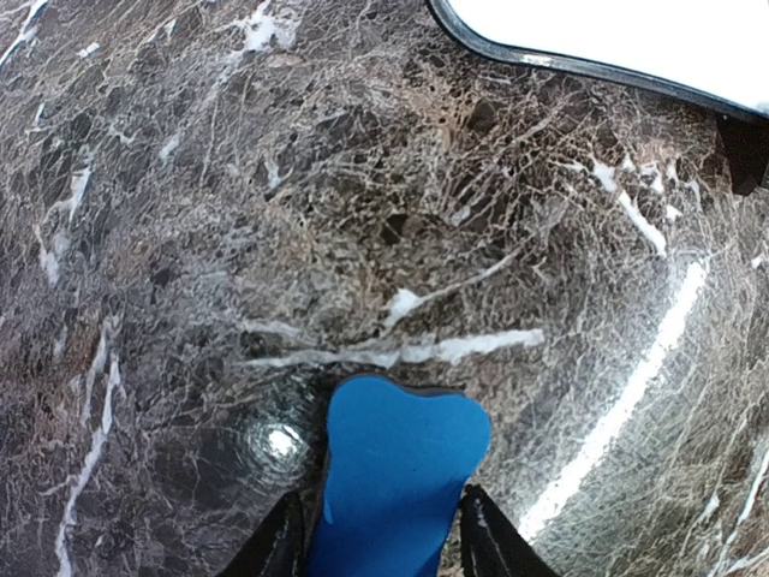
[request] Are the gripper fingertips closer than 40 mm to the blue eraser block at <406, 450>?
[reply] yes
